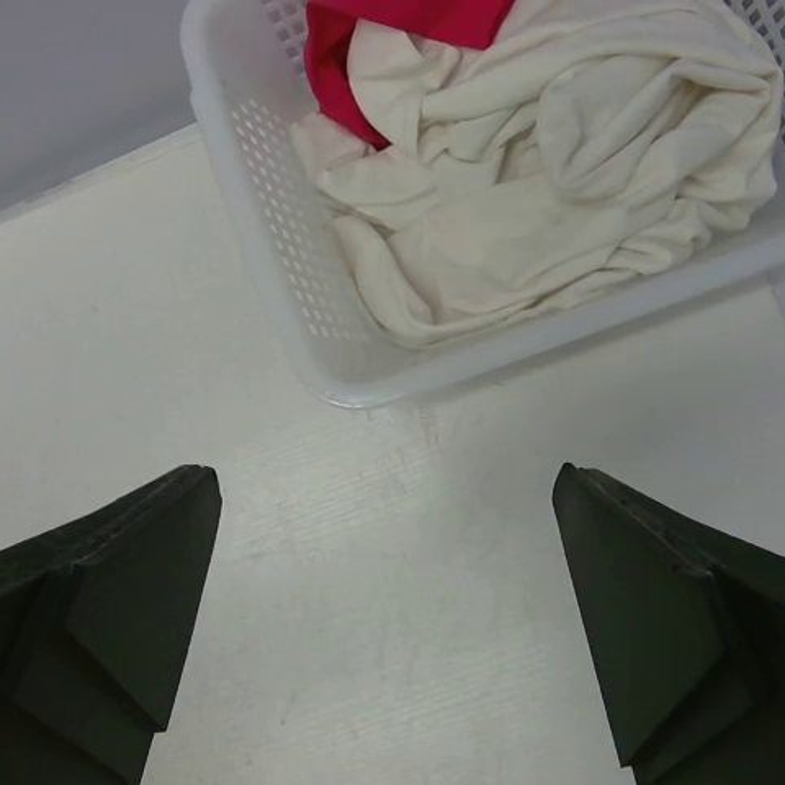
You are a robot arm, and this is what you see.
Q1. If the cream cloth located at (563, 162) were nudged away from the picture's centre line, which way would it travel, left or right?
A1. right

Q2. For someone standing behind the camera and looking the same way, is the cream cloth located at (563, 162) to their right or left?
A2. right

